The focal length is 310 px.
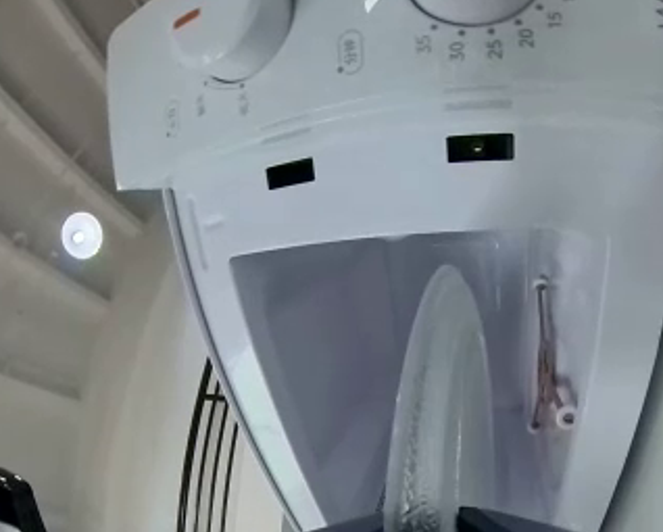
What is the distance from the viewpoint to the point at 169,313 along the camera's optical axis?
155.22 inches

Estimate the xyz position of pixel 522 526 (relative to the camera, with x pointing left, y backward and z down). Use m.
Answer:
(-0.050, -0.057, 0.073)

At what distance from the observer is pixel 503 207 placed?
109 millimetres

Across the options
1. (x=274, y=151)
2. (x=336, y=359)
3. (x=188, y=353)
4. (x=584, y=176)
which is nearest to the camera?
(x=584, y=176)

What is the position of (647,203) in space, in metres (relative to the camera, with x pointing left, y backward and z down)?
(-0.109, -0.081, -0.033)

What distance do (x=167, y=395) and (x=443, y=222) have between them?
3907 millimetres

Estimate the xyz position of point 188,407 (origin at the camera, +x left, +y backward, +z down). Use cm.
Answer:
(154.0, -312.0, 132.4)

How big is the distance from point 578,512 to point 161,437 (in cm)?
386.3

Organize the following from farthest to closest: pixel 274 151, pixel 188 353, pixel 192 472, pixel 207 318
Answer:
1. pixel 188 353
2. pixel 192 472
3. pixel 207 318
4. pixel 274 151

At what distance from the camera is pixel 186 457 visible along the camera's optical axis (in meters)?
2.811

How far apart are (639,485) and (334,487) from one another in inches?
8.75

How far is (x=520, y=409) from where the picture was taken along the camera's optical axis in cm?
33.5

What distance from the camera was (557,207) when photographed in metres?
0.099

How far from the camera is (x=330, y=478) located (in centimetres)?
21.6

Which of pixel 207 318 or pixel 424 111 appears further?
pixel 207 318

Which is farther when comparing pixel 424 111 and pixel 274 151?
pixel 274 151

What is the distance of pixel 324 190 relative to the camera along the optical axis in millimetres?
140

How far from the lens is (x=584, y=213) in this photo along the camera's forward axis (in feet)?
0.310

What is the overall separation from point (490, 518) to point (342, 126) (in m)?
0.147

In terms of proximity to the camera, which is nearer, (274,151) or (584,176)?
(584,176)

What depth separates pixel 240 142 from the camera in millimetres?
143

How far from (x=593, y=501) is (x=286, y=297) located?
9.15 inches

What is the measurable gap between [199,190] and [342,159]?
3.08 inches
